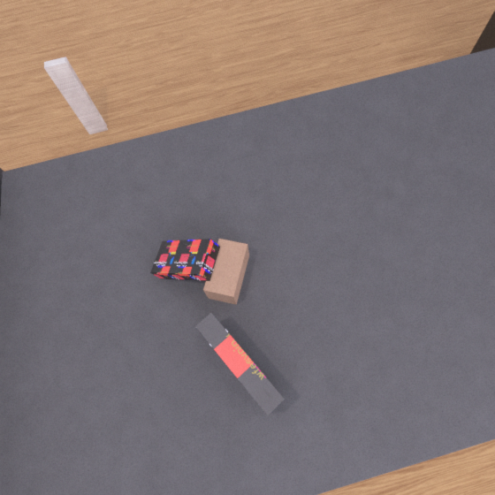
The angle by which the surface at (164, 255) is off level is 28 degrees.
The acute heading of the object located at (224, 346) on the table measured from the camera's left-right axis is 49 degrees.
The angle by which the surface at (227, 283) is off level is 0 degrees.
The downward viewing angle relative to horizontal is 66 degrees.
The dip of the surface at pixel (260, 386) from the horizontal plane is 0 degrees.
